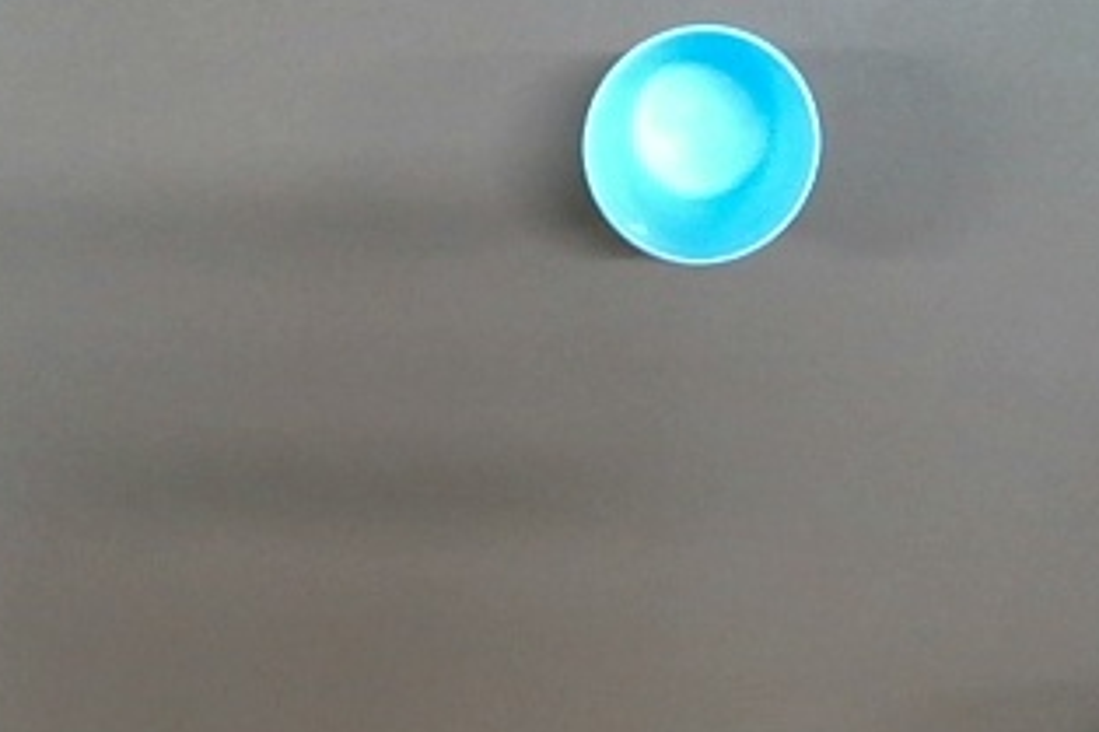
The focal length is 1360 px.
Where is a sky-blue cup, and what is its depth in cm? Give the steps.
Pixel: (705, 117)
Edges: (703, 26), (703, 264)
Apparent size = 264 - 26 = 238 px
Actual size ~ 8.2 cm
Depth = focal length * actual size / apparent size = 1360 * 8.2 / 238 = 46.9 cm
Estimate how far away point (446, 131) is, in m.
0.526
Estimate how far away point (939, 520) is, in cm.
55.4
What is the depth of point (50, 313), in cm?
57.0
